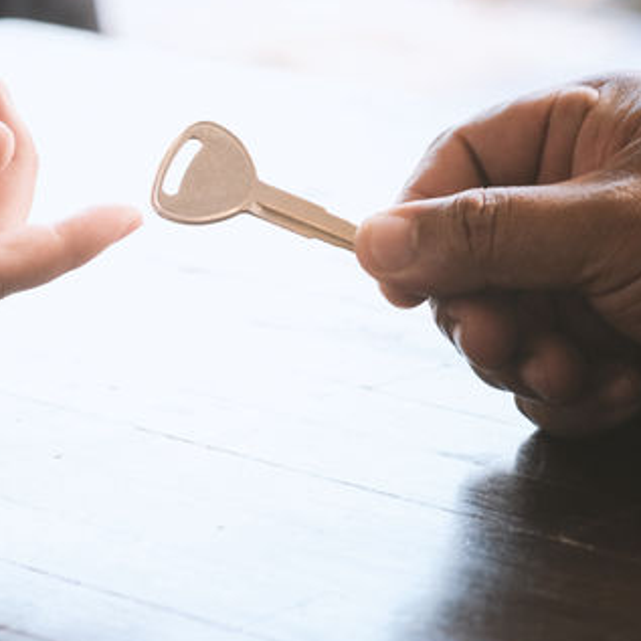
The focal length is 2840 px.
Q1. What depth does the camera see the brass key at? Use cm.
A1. 78.8 cm.

